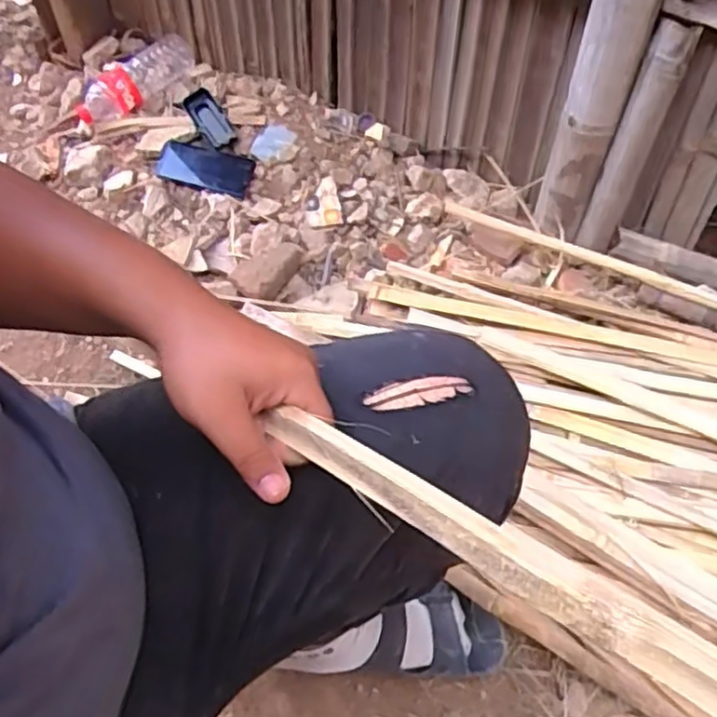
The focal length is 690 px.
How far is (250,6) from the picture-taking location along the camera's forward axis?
1.196m

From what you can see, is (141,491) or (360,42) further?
(360,42)

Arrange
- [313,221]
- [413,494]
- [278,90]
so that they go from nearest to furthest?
[413,494]
[313,221]
[278,90]

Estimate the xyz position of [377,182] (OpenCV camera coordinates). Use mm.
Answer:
(31, -291, 1143)

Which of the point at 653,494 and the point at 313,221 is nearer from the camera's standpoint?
the point at 653,494

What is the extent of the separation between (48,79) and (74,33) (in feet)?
0.345

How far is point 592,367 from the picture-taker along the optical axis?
90.4cm

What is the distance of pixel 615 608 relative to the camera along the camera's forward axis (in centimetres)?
28.9

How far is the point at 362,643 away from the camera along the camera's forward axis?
71.3cm

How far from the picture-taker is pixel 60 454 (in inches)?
15.27

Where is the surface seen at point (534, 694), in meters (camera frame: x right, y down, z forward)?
(0.189, 0.361, 0.747)

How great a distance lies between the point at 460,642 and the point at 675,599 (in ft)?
0.771

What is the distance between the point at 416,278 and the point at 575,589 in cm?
74.0

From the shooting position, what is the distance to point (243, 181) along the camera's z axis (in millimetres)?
1122

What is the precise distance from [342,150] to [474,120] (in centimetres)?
22.1

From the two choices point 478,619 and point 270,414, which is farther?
point 478,619

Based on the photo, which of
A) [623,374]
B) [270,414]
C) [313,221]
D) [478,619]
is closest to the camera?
[270,414]

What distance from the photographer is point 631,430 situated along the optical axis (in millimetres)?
868

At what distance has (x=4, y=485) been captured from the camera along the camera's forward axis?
317 millimetres

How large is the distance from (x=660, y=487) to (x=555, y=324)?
0.248 meters

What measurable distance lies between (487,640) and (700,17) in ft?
2.481

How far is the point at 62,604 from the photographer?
324 mm

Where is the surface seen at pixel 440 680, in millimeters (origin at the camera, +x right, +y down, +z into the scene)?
(90, 353, 762)
